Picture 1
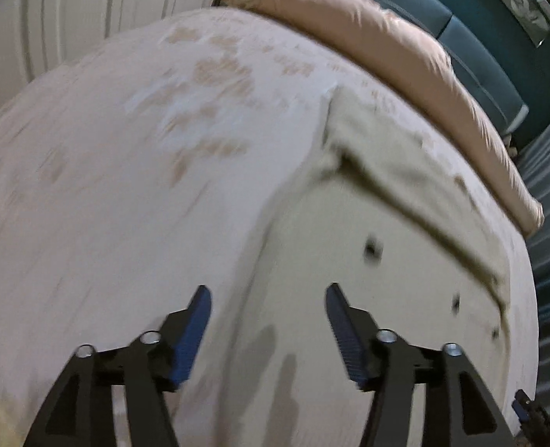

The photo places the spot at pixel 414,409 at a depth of 16 centimeters.
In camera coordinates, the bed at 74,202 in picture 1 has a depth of 13 centimeters.
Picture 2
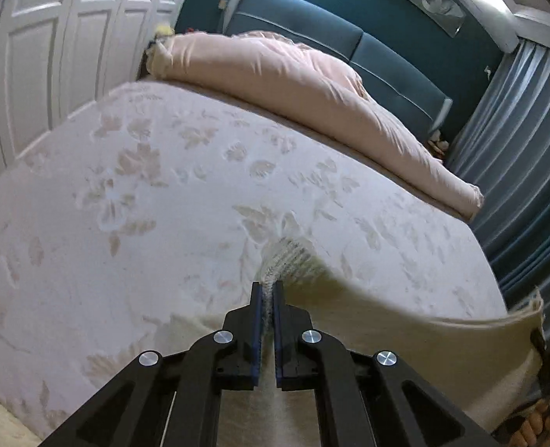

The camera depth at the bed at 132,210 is 31 centimeters.
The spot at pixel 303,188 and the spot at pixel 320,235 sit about 13 centimeters from each other.
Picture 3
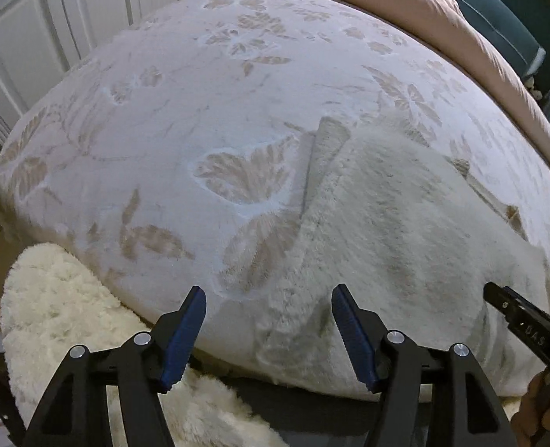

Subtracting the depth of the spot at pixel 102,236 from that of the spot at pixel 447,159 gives 9 centimeters.
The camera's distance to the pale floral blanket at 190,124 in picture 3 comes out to 20 centimeters.
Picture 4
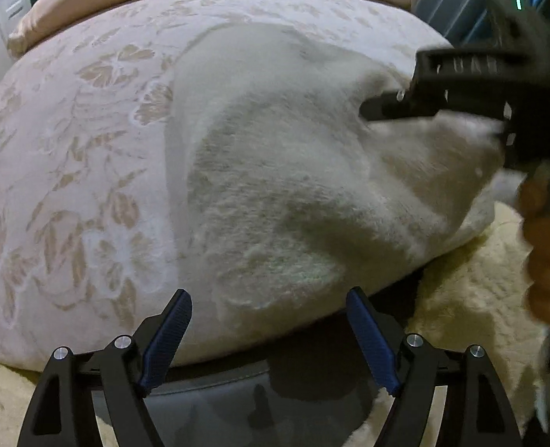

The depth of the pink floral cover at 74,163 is 18 centimeters.
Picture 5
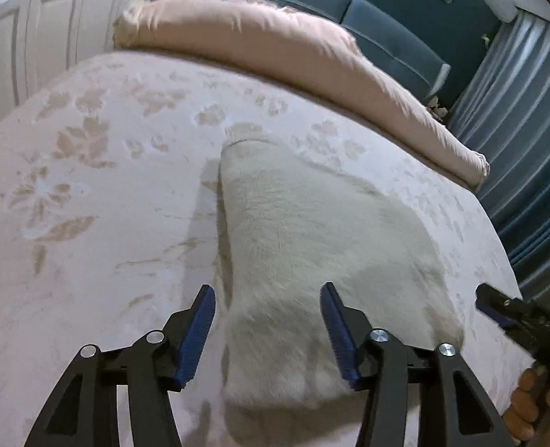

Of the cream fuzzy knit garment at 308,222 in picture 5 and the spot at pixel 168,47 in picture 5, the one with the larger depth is the spot at pixel 168,47 in picture 5.
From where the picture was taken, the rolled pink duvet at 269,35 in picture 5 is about 53 centimeters away.
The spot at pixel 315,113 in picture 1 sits 31 centimeters from the camera.
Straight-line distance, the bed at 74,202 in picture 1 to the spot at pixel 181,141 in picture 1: 11 centimeters.
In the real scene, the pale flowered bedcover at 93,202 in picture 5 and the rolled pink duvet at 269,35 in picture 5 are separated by 63 centimeters, point to point.
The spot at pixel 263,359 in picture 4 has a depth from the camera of 16 centimeters.
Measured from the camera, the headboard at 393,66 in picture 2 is 138 centimeters away.
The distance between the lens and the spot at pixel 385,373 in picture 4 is 6 centimeters.
